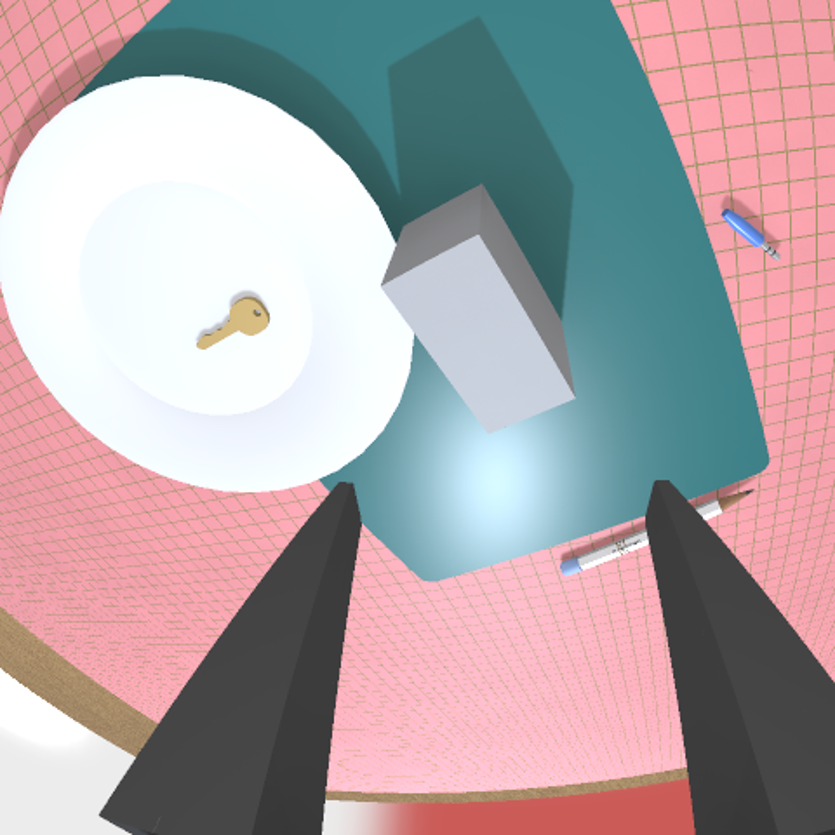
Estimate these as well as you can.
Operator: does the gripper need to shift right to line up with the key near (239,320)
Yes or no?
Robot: No
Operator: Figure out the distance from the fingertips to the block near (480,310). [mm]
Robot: Approximately 83 millimeters
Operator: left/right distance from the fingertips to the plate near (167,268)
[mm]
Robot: 155 millimeters to the left
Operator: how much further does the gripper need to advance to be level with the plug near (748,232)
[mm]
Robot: Approximately 132 millimeters
